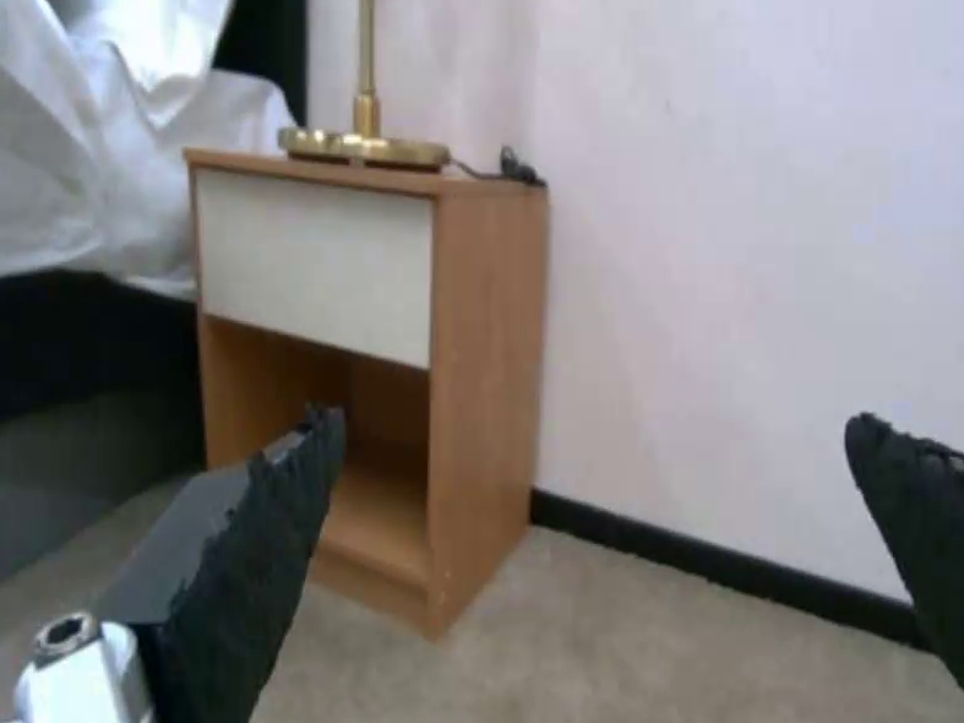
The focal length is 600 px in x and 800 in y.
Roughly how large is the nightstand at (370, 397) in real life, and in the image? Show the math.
True span ≈ 49.7 cm
Edges: (202, 386), (538, 408)
Span in pixels = √((538 - 202)² + (408 - 386)²) = 337 px
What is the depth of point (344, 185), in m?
0.69
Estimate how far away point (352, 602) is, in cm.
83.4
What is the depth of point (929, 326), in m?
0.77
